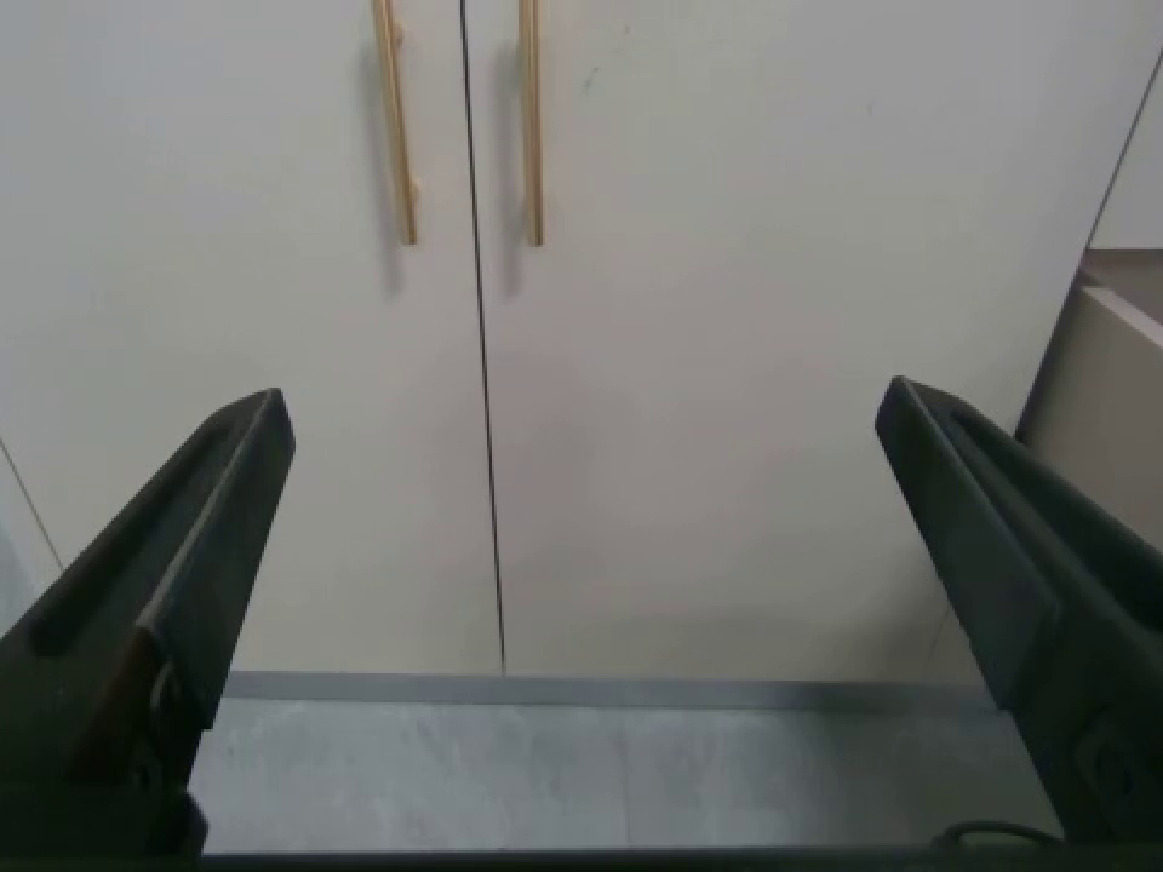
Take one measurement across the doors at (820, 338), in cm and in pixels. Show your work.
True size ≈ 40.1 cm
Edges: (487, 334), (1046, 341)
Size in the image = sqrt((1046 - 487)^2 + (341 - 334)^2) = 559 px
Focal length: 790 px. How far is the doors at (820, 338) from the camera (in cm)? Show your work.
Distance = focal length * true size / size in the image = 790 * 40.1 / 559 = 56.7 cm
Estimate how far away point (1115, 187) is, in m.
0.494
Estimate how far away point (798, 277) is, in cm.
53.9
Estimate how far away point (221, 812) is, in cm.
81.2
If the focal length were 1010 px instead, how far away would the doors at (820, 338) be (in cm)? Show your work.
Distance = focal length * true size / size in the image = 1010 * 40.1 / 559 = 72.5 cm
